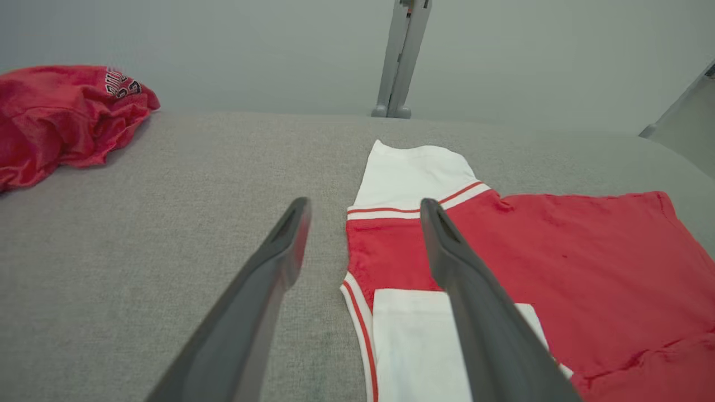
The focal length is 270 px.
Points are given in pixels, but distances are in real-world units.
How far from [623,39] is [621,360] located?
2.828 ft

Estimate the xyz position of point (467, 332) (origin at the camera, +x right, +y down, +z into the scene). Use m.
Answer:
(0.027, 0.034, 0.065)

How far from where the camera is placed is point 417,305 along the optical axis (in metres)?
0.21

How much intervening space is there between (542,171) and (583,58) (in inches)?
23.24

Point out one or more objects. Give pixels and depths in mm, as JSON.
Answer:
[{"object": "red cloth", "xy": [61, 117], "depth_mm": 239}]

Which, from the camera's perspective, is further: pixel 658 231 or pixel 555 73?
pixel 555 73

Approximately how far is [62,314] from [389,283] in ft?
0.80

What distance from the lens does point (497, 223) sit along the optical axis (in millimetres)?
278

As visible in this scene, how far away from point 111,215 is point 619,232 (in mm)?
527

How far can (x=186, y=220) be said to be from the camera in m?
0.24

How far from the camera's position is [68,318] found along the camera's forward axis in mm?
181

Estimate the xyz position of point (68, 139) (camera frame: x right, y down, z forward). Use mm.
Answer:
(-293, -54, 261)

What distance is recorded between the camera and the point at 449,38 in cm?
61.6

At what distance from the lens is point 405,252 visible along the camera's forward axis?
0.24 metres

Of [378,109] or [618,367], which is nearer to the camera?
[618,367]

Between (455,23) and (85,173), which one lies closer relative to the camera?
(85,173)

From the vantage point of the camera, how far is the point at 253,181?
28.6 cm

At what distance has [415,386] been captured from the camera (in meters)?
0.18
